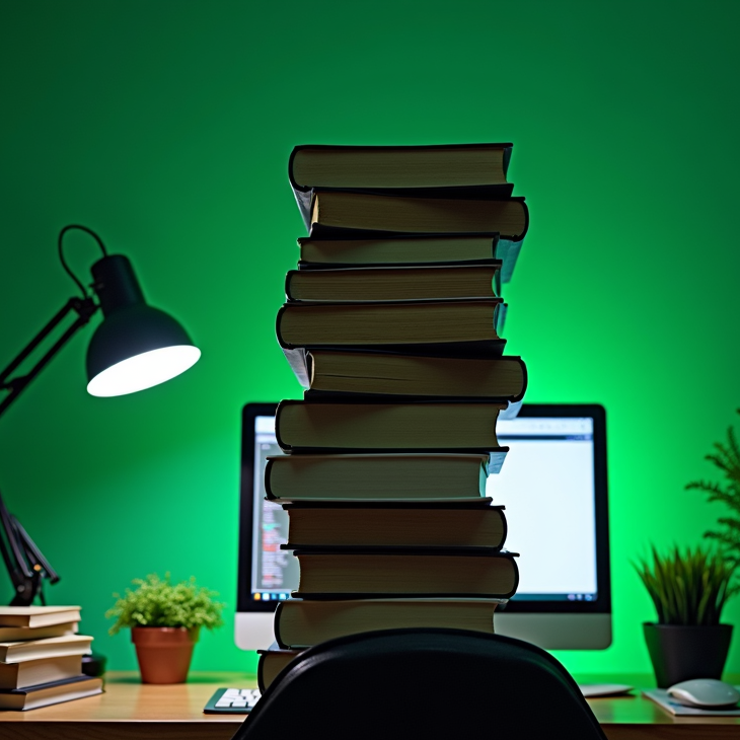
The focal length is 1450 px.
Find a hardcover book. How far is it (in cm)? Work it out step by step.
Position in the image: (395, 525)
Edges: (288, 525), (506, 525)
Apparent span = 506 - 288 = 218 px
Actual span ≈ 23.5 cm
Depth = focal length · actual span / apparent span = 1450 · 23.5 / 218 = 156.3 cm
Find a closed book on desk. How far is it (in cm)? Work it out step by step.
Position in the image: (375, 616)
Edges: (274, 622), (496, 608)
Apparent span = √((496 - 274)² + (622 - 608)²) = 222 px
Actual span ≈ 23.7 cm
Depth = focal length · actual span / apparent span = 1450 · 23.7 / 222 = 154.8 cm
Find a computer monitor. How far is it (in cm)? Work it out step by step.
Position in the image: (533, 512)
Edges: (240, 536), (607, 524)
Apparent span = √((607 - 240)² + (536 - 524)²) = 367 px
Actual span ≈ 54.0 cm
Depth = focal length · actual span / apparent span = 1450 · 54.0 / 367 = 213.4 cm
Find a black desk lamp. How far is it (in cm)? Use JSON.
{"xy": [109, 374], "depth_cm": 212.0}
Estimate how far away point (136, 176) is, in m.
2.39
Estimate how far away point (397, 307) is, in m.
1.57
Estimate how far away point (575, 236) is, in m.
2.39
